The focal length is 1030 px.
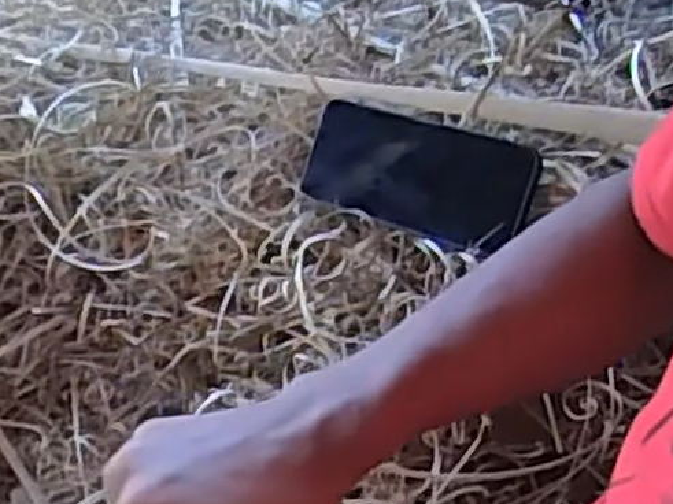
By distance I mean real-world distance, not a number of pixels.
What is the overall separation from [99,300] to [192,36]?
0.299 meters

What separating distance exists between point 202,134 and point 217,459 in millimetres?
458

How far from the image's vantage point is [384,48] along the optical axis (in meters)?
0.875

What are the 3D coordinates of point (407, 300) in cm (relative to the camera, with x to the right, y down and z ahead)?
(4.9, 3.4, 71.2)

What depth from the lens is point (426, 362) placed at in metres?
0.443

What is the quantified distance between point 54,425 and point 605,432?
0.414 metres

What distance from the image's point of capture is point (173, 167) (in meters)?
0.801

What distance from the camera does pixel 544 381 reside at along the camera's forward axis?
476 mm

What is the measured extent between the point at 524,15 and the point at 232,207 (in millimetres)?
320

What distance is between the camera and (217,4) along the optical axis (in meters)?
1.013

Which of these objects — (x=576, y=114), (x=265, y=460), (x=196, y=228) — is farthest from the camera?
(x=196, y=228)

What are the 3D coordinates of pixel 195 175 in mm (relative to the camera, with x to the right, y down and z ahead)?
(-110, -59, 805)

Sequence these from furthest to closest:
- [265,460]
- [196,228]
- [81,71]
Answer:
[81,71], [196,228], [265,460]

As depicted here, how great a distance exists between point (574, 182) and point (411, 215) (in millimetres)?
115

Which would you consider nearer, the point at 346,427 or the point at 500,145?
the point at 346,427

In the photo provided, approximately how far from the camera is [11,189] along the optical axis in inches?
31.93

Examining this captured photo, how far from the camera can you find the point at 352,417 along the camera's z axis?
422mm

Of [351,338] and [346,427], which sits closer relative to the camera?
[346,427]

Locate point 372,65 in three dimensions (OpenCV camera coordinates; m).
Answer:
(0.029, -0.155, 0.852)

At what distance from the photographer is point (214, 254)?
76.1cm

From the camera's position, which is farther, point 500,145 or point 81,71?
point 81,71

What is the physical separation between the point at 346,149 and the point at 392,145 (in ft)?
0.122

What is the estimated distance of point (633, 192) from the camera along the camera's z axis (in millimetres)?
476
